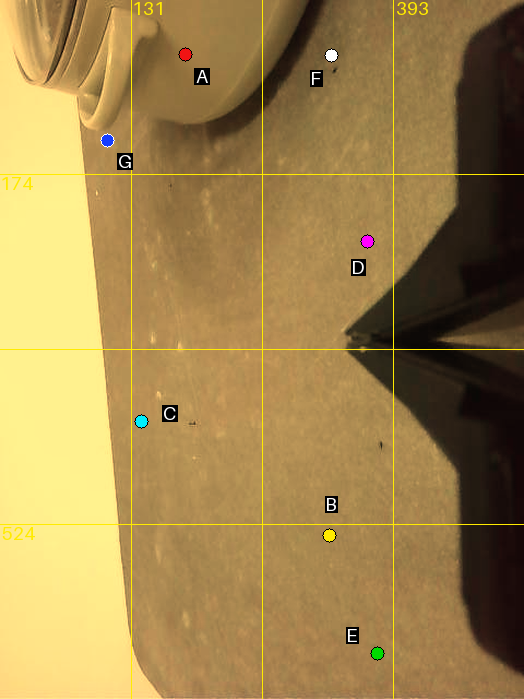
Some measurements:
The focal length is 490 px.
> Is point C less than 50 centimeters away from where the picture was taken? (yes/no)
no
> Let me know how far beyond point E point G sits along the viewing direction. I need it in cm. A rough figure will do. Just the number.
34
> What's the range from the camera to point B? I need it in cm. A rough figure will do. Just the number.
32
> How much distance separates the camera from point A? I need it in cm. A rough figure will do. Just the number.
28
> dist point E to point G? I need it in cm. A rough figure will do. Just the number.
61
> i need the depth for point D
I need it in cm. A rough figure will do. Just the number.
28
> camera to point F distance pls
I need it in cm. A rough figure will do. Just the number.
29
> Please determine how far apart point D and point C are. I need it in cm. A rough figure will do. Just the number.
41
